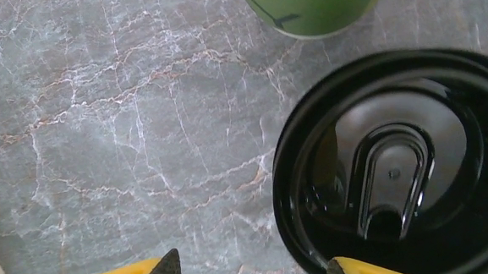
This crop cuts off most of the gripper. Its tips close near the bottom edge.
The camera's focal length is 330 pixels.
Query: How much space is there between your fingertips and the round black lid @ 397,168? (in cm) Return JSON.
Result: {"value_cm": 6.7}
